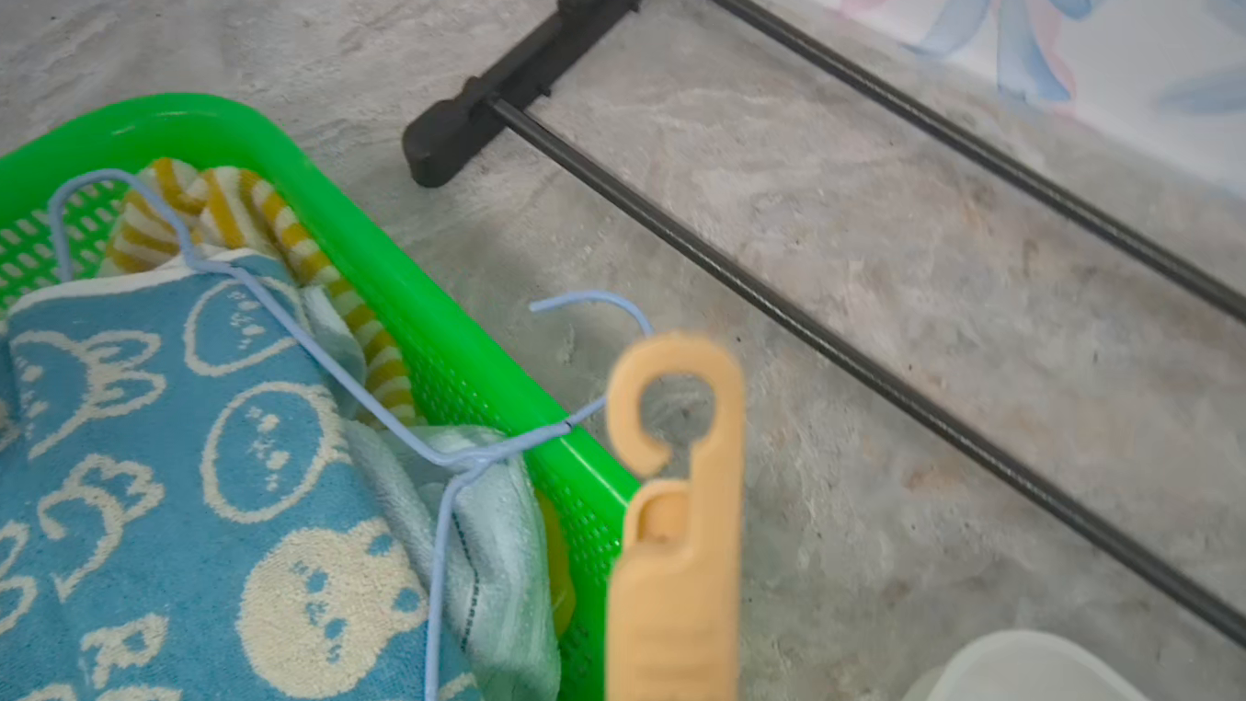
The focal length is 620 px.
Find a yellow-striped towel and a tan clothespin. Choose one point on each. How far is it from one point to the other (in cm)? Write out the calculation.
Yellow-striped towel: at (230, 207), depth ≈ 28.1 cm
Tan clothespin: at (678, 571), depth ≈ 6.4 cm
Gap across the image ≈ 23.1 cm
Depth gap = 28.1 − 6.4 = 21.7 cm
Total distance = √(gap across the image² + depth gap²) = √(23.1² + 21.7²) = 31.7 cm
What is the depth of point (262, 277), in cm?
26.0
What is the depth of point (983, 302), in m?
0.402
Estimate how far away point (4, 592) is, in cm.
19.9
